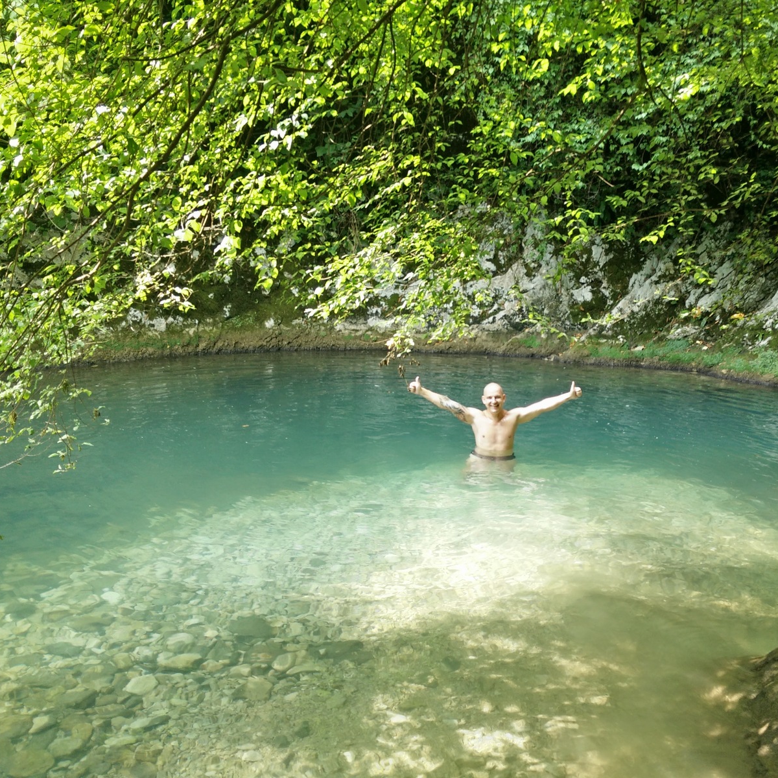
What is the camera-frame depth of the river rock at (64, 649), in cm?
464.8
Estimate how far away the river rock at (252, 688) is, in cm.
417.2
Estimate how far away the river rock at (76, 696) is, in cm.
409.8
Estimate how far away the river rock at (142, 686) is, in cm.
423.4
